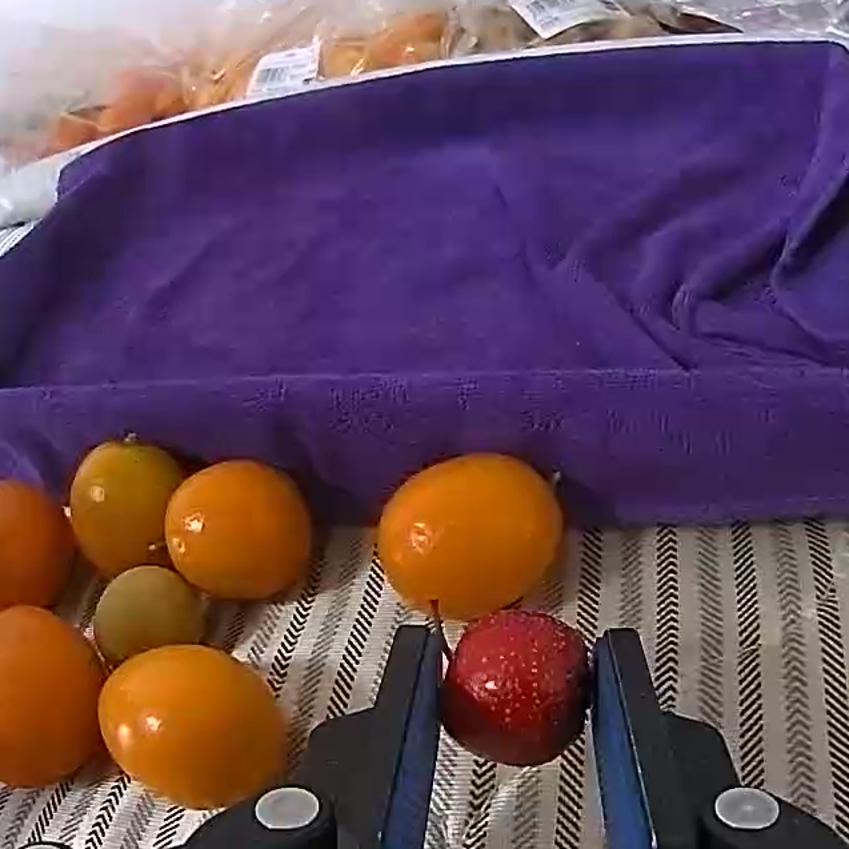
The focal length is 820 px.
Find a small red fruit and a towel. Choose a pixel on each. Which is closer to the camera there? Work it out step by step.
Small red fruit: at (515, 687), depth ~ 10.6 cm
Towel: at (448, 284), depth ~ 24.8 cm
Compare the depths: 10.6 < 24.8
Closer to the camera: small red fruit
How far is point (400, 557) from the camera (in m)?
0.152
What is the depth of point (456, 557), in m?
0.149
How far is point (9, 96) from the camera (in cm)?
38.8
